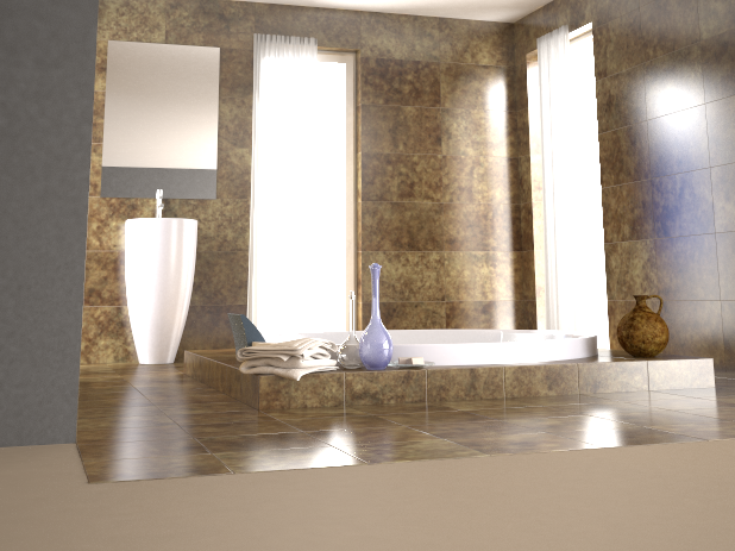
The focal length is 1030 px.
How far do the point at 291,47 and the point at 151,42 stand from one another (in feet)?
3.26

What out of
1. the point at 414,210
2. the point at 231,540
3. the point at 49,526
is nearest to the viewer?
the point at 231,540

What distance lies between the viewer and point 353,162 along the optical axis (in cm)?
760

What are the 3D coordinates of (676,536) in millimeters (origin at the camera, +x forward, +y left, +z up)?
(1889, -535, -440)

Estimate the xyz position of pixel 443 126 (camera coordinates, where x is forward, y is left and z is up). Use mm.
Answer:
(7688, -568, 1111)

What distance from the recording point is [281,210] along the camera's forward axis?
7261 millimetres

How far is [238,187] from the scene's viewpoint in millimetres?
7211

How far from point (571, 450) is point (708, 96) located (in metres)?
3.33

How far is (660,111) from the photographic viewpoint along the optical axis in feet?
19.8

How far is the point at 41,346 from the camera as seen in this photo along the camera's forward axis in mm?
3165

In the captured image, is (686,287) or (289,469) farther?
(686,287)

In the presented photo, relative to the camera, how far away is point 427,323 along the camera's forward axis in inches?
300

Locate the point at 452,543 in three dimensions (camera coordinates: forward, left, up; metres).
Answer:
(1.87, -0.15, -0.44)

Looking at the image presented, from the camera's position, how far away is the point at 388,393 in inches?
163

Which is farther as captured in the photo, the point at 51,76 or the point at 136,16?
the point at 136,16

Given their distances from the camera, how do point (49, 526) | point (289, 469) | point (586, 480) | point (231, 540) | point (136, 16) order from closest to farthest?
point (231, 540), point (49, 526), point (586, 480), point (289, 469), point (136, 16)

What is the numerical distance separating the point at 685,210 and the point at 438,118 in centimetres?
238

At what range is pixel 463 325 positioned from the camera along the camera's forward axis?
770 cm

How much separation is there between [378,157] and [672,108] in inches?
92.8

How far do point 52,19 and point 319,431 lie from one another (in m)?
1.53

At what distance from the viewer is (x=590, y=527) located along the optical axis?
1966 millimetres

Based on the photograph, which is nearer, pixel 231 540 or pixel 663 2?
pixel 231 540

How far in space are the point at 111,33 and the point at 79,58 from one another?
397 cm
